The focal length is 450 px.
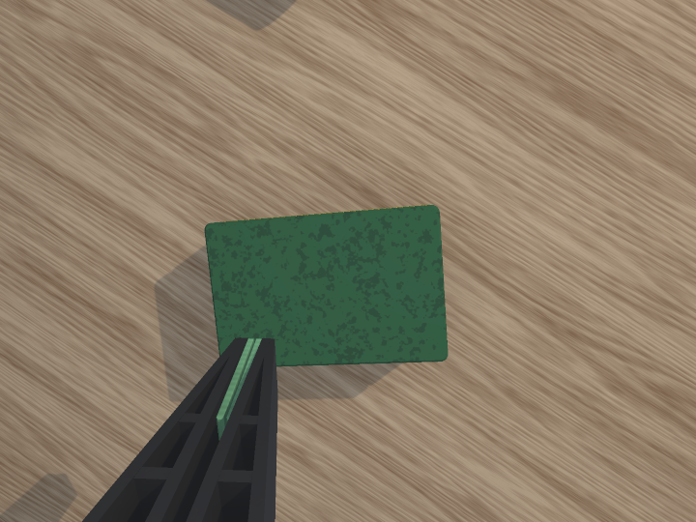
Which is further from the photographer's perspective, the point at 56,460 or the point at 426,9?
the point at 56,460

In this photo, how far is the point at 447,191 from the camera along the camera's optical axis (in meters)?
0.20

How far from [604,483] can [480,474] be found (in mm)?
56

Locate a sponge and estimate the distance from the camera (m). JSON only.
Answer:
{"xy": [333, 285], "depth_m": 0.179}

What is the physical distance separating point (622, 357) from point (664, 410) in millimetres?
31

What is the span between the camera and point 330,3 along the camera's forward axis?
0.20 m

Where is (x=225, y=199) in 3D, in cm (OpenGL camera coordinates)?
(-5.9, 2.9, -21.6)

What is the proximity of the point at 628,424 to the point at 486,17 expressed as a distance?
19.0 cm

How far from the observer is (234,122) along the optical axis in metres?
0.21

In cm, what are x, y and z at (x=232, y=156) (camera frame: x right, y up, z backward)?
(-5.5, 5.0, -21.2)

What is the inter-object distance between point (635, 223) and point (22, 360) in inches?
12.23

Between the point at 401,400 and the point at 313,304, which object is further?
the point at 401,400

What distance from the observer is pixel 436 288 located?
174 mm

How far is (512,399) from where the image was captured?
209 millimetres

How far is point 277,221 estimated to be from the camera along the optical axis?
17.9cm

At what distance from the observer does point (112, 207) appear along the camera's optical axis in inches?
8.82

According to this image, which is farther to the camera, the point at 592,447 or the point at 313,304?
the point at 592,447

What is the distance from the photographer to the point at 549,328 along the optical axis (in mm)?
202
